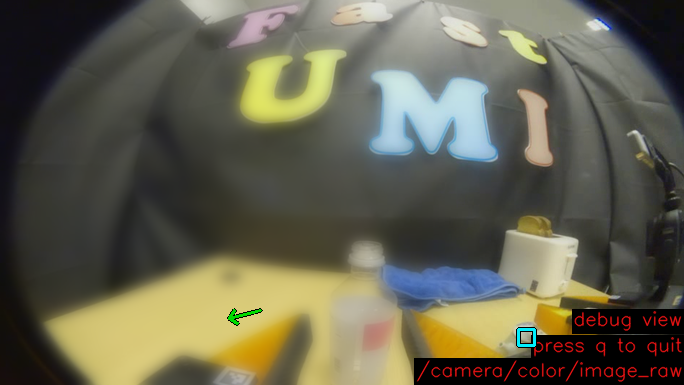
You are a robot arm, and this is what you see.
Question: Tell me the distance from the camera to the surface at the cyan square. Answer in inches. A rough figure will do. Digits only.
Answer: 6

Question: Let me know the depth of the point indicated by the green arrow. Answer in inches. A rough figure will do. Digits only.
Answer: 13

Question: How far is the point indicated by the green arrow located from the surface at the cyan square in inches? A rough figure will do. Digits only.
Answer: 19

